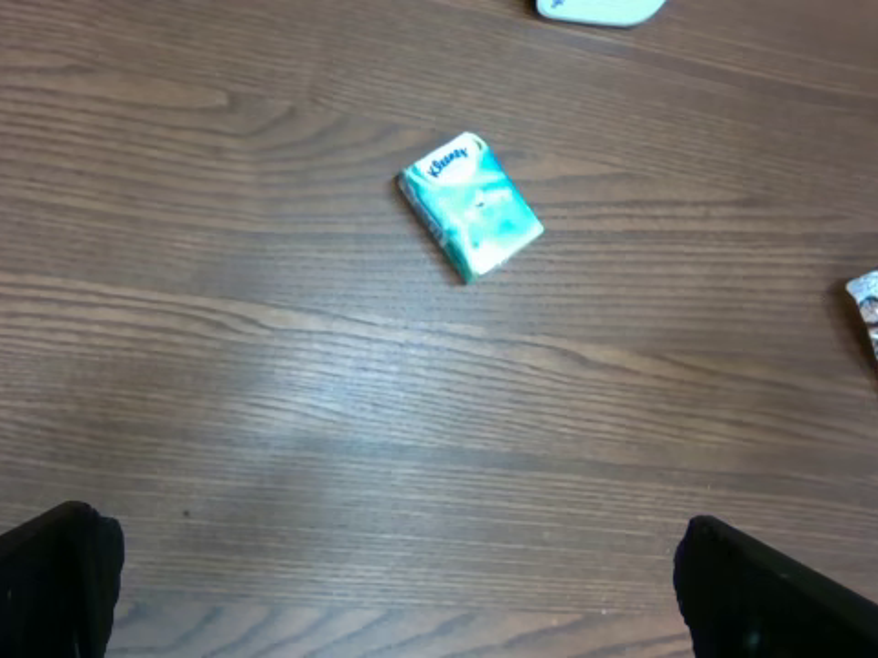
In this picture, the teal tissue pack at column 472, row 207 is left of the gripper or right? Easy: right.
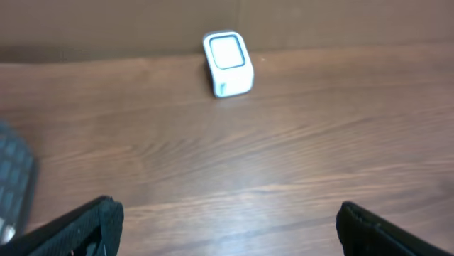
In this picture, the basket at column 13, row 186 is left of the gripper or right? Easy: left.
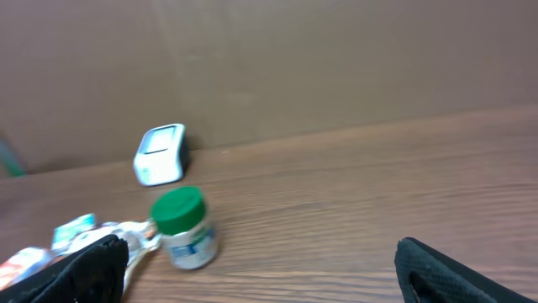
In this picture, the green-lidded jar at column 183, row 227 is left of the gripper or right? Easy: left.
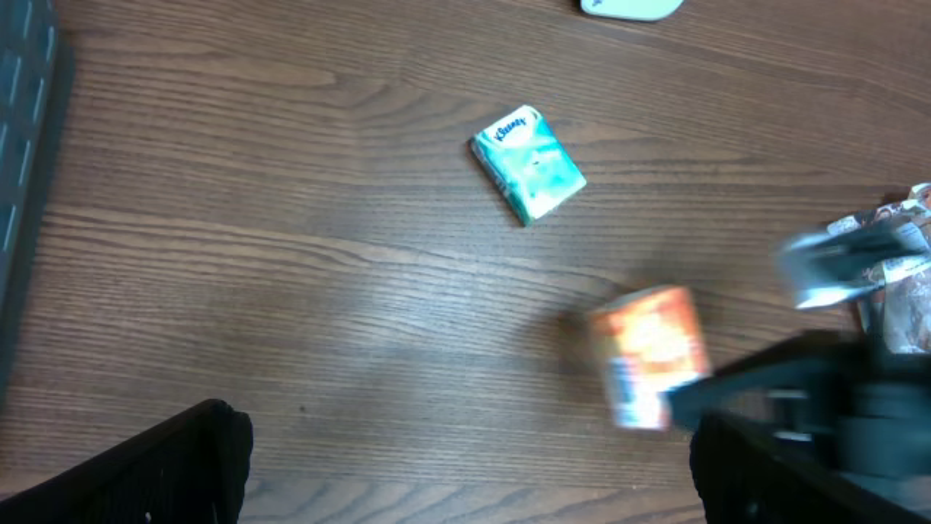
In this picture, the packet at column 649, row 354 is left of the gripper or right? Easy: right.
